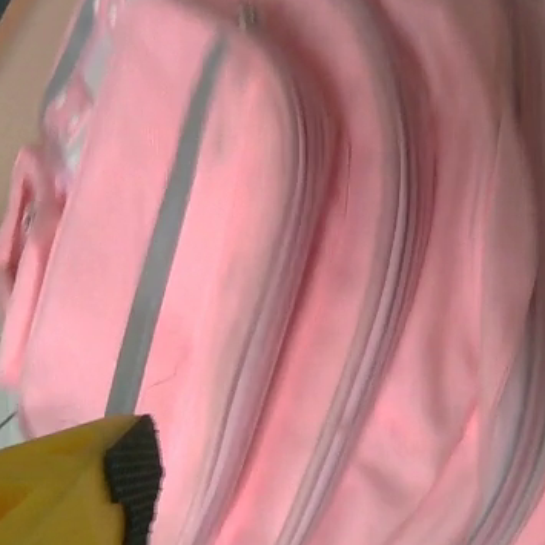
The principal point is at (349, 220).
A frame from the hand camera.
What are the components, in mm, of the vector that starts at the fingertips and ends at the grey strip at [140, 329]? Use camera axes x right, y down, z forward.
-84, 8, 143
